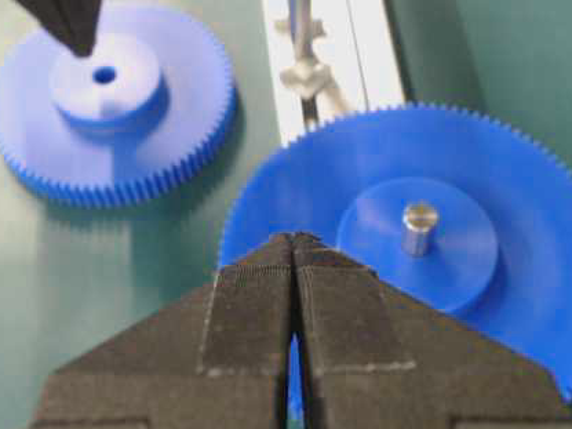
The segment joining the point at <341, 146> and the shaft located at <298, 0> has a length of 74 mm.
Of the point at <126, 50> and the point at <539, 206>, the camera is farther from the point at <126, 50>.
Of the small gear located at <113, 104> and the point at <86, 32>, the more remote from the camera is the small gear located at <113, 104>.
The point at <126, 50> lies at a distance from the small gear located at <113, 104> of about 38 mm.
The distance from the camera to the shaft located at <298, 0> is 407 mm.
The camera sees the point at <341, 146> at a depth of 382 mm.
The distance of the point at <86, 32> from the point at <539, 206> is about 195 mm.
